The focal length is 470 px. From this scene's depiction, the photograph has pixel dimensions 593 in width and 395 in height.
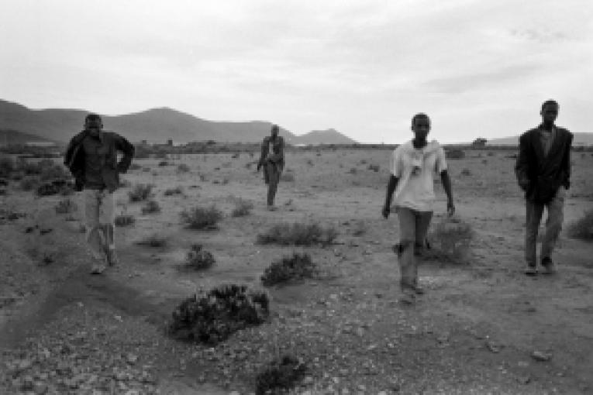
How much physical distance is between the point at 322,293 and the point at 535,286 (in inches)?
100

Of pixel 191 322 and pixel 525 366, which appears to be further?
pixel 191 322

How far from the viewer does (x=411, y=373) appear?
13.4ft

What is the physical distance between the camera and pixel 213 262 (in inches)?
272

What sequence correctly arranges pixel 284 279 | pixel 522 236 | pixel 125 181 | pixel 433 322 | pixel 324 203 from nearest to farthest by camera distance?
pixel 433 322 → pixel 284 279 → pixel 522 236 → pixel 324 203 → pixel 125 181

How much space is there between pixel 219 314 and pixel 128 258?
291 cm

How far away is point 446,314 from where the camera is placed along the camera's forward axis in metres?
4.91

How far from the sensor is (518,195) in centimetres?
1494

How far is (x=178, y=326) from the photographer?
4824mm

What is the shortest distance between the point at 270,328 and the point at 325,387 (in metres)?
0.98

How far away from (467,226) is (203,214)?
16.2 feet

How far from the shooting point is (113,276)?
6.31 metres

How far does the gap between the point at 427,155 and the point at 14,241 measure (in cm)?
716

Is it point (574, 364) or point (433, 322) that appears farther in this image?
point (433, 322)

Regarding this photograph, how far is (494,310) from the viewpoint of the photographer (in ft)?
16.5

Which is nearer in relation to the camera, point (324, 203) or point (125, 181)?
point (324, 203)

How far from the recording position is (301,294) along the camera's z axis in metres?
5.63

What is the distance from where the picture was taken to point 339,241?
8180mm

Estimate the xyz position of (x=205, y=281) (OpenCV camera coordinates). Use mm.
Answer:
(-1206, 1118, 6258)

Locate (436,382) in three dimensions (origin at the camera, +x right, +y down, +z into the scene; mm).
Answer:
(1175, 1554, 3939)

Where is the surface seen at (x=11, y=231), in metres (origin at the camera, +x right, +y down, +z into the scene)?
(-5.38, 0.65, 8.88)

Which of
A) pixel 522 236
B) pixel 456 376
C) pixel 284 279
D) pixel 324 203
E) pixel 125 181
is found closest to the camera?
pixel 456 376

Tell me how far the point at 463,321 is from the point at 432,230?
4.03 meters
